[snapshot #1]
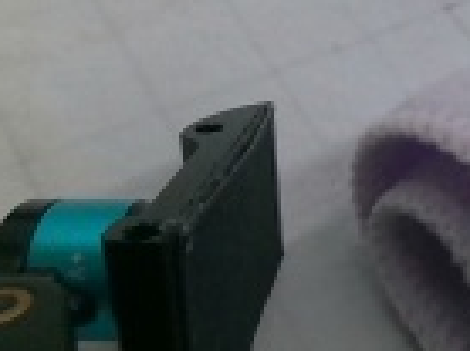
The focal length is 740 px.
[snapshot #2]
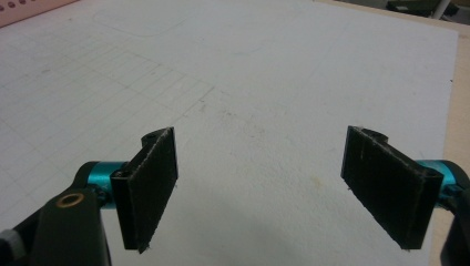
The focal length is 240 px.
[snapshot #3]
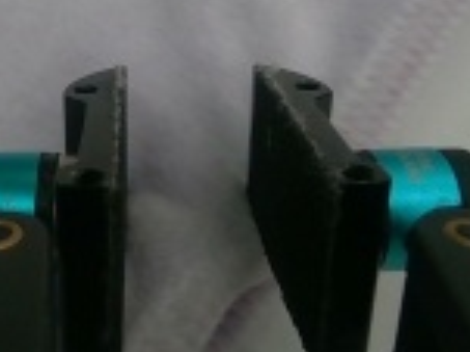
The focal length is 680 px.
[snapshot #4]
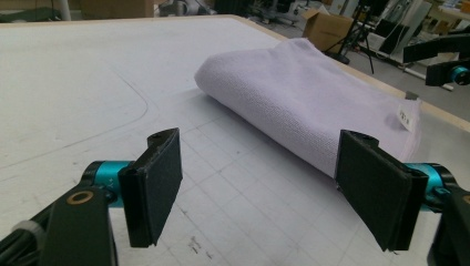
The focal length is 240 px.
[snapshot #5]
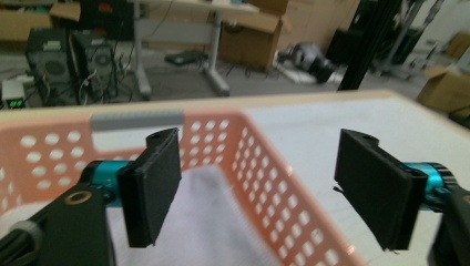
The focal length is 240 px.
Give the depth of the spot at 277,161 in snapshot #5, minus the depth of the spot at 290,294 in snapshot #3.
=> 11.5 centimeters.
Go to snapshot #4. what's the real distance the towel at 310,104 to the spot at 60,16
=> 221.7 centimeters.
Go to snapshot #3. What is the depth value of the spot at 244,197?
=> 10.3 centimeters.
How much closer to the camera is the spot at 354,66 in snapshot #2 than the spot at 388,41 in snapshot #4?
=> 258.7 centimeters.
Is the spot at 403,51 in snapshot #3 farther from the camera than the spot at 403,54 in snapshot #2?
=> No.
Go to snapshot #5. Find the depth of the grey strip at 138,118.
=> 21.8 centimeters.
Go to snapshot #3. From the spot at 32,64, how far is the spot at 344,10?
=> 5.6 centimeters.
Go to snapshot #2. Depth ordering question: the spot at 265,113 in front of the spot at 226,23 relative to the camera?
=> Yes.
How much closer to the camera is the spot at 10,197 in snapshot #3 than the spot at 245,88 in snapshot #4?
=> 13.4 centimeters.
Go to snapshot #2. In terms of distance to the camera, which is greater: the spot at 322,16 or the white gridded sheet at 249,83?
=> The spot at 322,16.
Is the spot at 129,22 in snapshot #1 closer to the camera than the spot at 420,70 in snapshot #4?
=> Yes.
